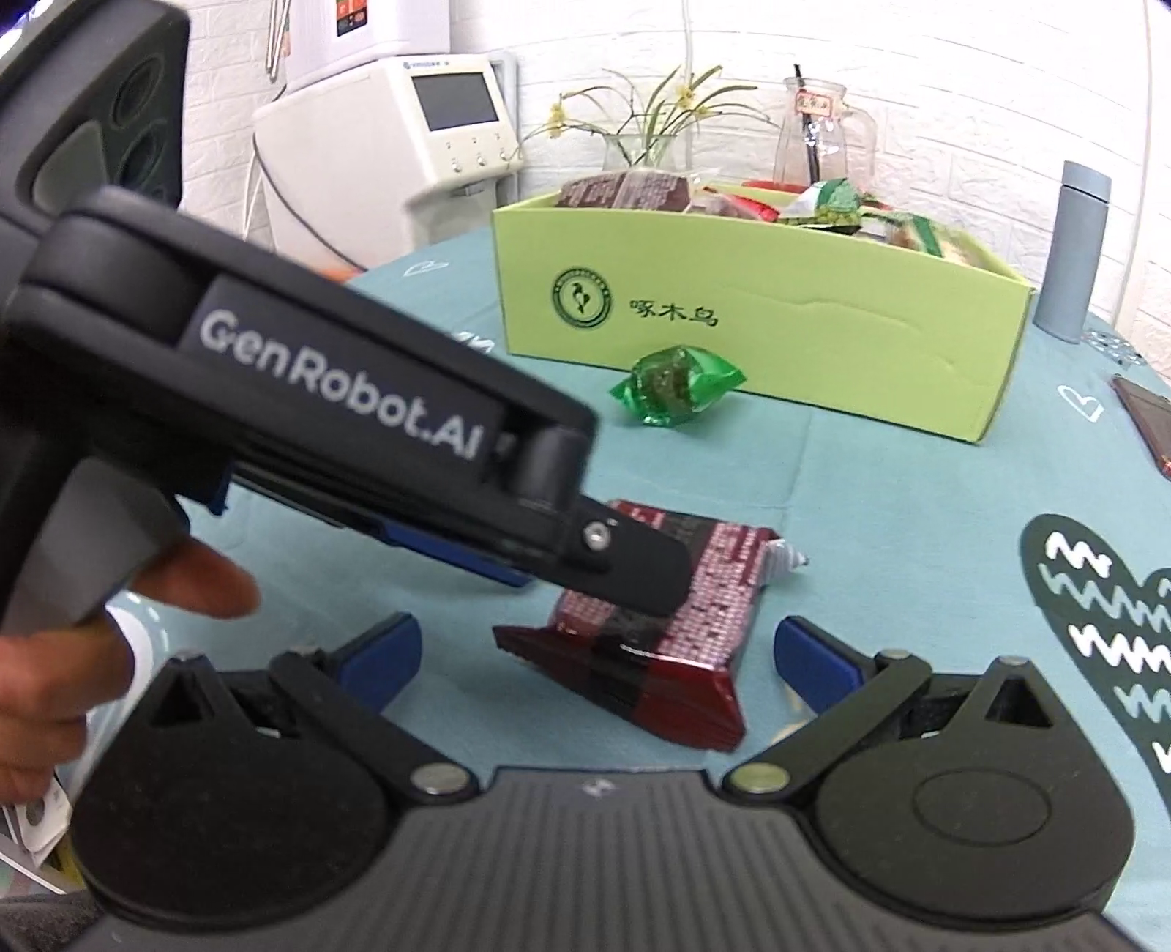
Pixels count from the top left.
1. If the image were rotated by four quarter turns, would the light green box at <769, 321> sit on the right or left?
Right.
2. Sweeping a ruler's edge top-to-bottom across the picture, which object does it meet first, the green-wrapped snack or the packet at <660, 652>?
The green-wrapped snack.
